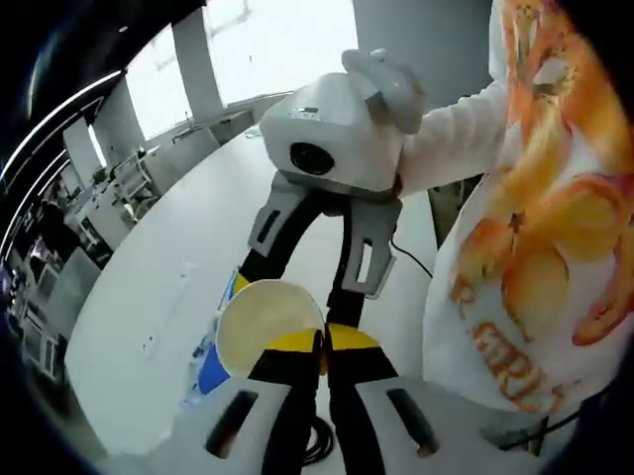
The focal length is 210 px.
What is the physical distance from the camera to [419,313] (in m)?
0.337

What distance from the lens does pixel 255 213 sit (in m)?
0.608

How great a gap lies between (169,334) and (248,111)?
244.3 centimetres

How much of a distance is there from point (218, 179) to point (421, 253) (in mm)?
847

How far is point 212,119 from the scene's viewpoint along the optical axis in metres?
2.252

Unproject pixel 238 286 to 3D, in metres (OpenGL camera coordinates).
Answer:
(-0.066, -0.040, -0.149)

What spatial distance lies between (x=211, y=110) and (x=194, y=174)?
1999mm

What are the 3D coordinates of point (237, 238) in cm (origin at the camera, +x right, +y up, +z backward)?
(-23.4, -1.0, -53.7)

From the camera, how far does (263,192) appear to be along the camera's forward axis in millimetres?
688

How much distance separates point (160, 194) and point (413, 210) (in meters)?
3.471

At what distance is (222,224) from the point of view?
0.593m

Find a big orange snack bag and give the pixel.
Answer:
[540,247]

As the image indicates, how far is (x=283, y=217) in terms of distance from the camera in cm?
14.6

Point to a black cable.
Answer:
[417, 261]

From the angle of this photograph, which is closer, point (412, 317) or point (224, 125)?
point (412, 317)

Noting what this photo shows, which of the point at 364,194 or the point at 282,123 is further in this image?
the point at 364,194

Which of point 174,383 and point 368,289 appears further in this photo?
point 174,383

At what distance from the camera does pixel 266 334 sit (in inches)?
5.27

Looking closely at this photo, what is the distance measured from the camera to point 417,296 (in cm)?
36.2
